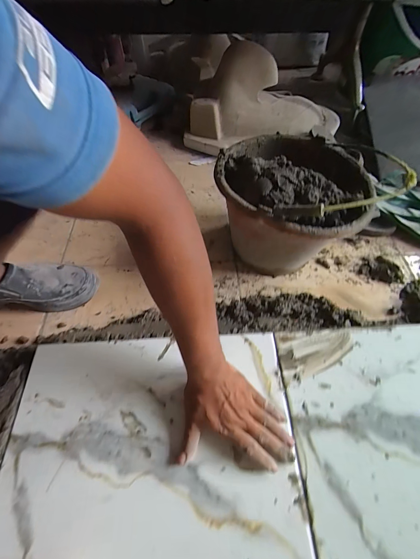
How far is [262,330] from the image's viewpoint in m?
0.468

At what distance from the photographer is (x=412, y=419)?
0.386m

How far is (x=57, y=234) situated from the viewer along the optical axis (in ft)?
2.164

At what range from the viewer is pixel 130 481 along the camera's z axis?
34.3 centimetres

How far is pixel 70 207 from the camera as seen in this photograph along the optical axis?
0.580ft

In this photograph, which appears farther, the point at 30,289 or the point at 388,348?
the point at 30,289

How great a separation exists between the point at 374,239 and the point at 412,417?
16.70 inches

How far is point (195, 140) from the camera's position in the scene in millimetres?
828

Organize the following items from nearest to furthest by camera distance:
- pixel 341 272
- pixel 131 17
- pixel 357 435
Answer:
1. pixel 357 435
2. pixel 341 272
3. pixel 131 17

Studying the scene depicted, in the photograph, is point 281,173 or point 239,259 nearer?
point 281,173

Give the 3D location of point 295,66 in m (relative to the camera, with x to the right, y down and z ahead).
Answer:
(0.396, -0.989, 1.218)

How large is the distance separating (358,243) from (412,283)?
0.477 feet

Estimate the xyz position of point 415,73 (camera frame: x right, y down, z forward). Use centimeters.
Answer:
(70.4, -70.6, 90.0)

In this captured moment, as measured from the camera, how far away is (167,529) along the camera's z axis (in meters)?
0.320

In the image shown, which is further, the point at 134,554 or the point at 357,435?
the point at 357,435

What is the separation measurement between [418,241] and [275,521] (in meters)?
0.693

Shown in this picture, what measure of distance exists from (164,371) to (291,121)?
80.6 cm

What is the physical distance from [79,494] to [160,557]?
4.85 inches

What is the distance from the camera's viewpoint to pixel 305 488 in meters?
0.345

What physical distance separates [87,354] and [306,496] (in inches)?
14.73

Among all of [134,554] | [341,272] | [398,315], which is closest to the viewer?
[134,554]

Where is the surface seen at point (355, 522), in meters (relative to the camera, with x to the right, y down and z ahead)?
(0.179, 0.301, 0.325)

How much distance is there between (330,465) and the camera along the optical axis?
35.5 centimetres
